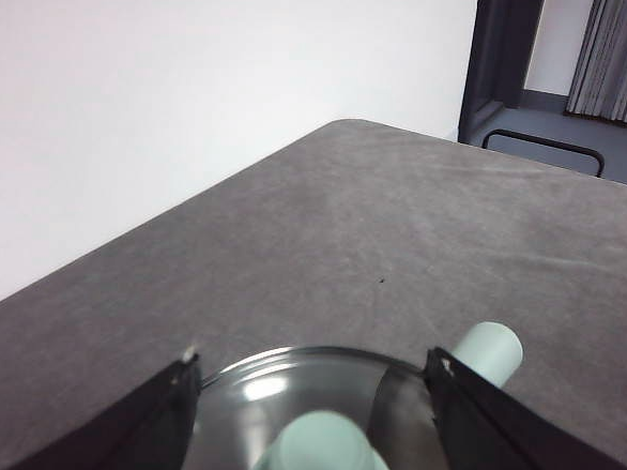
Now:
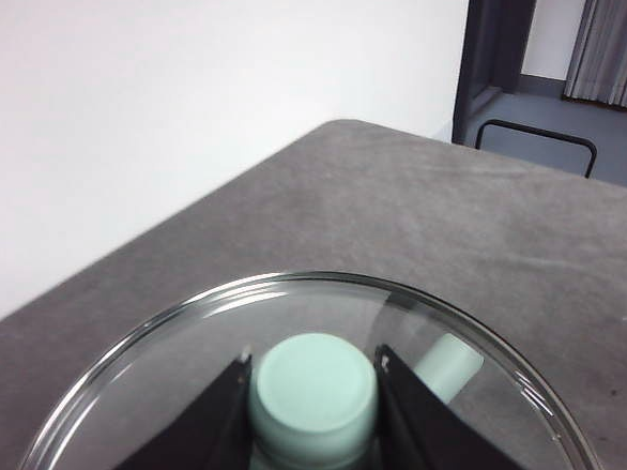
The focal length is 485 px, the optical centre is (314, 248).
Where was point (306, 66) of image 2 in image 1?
[311, 61]
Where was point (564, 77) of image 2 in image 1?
[566, 93]
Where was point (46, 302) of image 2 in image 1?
[26, 298]
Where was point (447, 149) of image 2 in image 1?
[458, 149]
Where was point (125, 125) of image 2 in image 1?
[118, 110]
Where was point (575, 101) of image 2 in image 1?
[577, 116]
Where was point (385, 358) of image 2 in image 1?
on the gripper
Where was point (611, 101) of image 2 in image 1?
[614, 116]
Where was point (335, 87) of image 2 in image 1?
[340, 85]
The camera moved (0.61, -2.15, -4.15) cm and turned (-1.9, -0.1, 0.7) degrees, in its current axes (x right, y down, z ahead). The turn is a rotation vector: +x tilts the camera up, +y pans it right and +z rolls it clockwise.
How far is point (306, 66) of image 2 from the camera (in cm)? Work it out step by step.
Same point in image 1: (311, 61)
Lens distortion: small
With the camera's turn undone = (311, 61) rotated by (1.9, 0.1, -0.7) degrees = (309, 42)
Shift in y = 42 − 66 = -24 px
Pixels from centre = 42 − 248 = -206 px
Depth = (focal length × move down − pixels from centre × move ahead) ÷ shift = (485 × (-2.15) − (-206) × (-4.15)) ÷ (-24) = (-1042.75 − 854.9) ÷ (-24) = -1897.65 ÷ (-24) = 79.1 cm
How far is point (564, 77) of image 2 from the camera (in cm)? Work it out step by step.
Same point in image 1: (566, 93)
Lens distortion: small
With the camera's turn undone = (566, 93) rotated by (1.9, 0.1, -0.7) degrees = (568, 72)
Shift in y = 72 − 77 = -5 px, too small to triangulate
Estimated depth ≈ 297.9 cm
